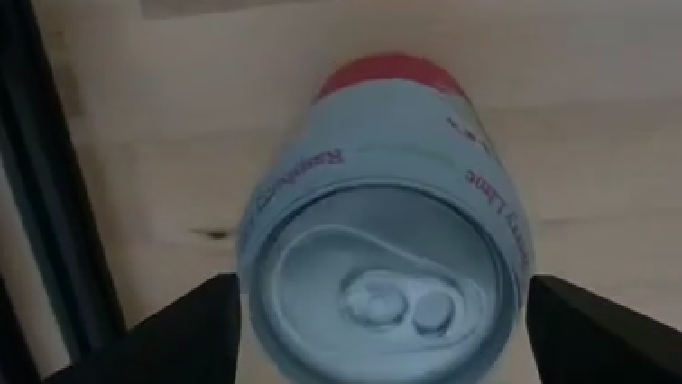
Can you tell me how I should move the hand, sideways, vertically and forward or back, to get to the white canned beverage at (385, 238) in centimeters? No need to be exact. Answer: 0 cm left, 1 cm up, 1 cm forward
